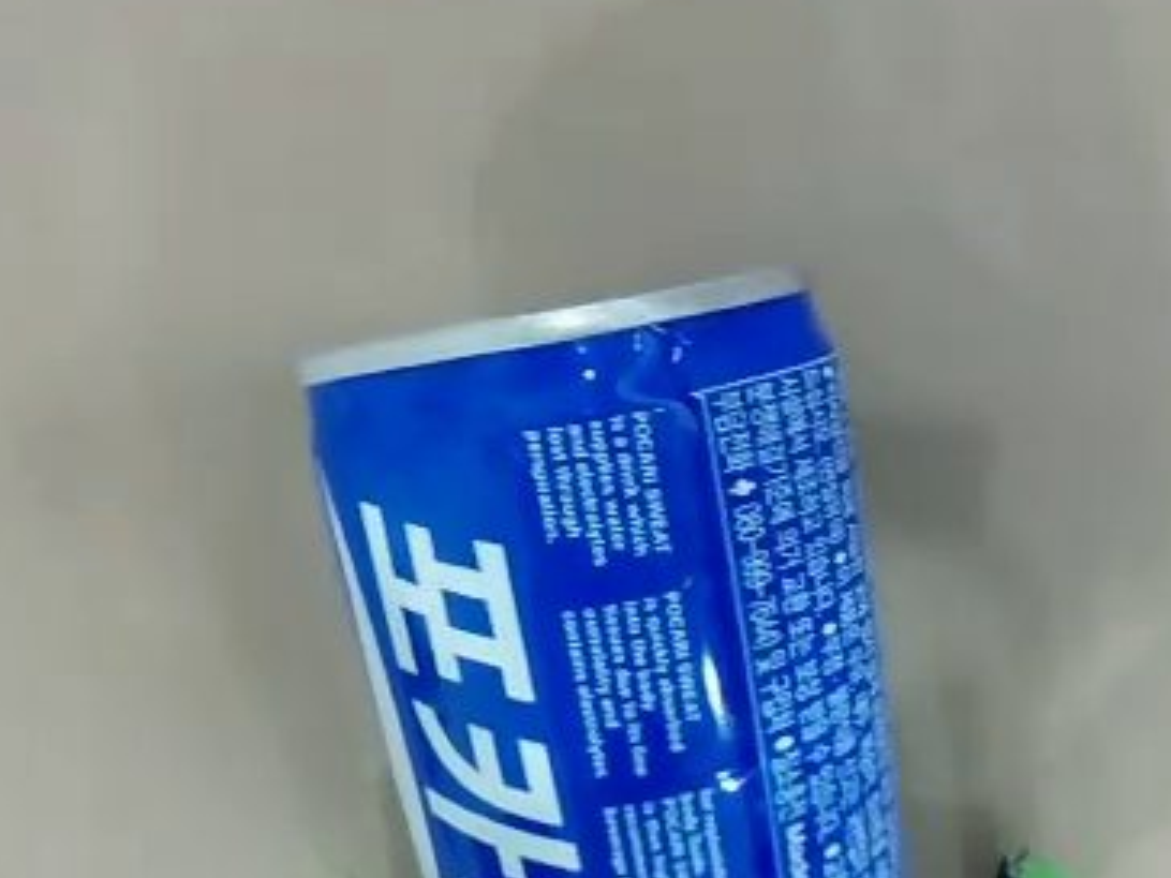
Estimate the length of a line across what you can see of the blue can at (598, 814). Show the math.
Real size ≈ 4.8 cm
Edges: (415, 846), (891, 764)
Size in pixels = √((891 − 415)² + (846 − 764)²) = 483 px
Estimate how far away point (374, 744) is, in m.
0.158
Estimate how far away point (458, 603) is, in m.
0.099
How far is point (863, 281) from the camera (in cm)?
13.9
